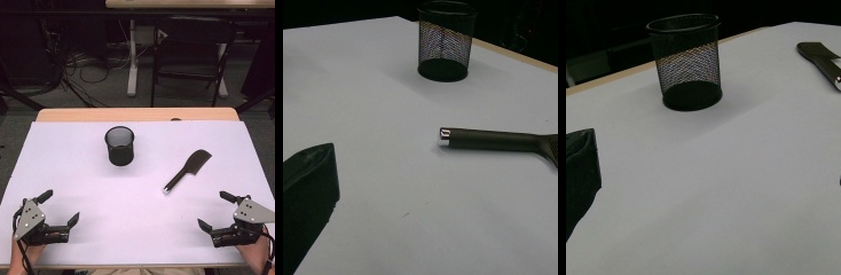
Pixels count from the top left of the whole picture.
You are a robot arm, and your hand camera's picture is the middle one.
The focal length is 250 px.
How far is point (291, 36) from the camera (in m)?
0.503
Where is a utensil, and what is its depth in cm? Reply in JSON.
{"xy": [515, 140], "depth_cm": 25.0}
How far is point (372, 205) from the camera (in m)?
0.198
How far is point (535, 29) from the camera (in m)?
1.919
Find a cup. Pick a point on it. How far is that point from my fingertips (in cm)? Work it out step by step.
Where the fingertips would meet: pixel (456, 151), depth ≈ 11.2 cm
Cup: pixel (445, 39), depth ≈ 34.4 cm
Forward = object depth − fingertip depth = 34.4 − 11.2 = 23.2 cm
Right of the fingertips ≈ 0.2 cm
Down from the fingertips ≈ -14.1 cm
Total distance = √(forward² + right² + down²) = √(23.2² + 0.2² + (-14.1)²) = 27.1 cm
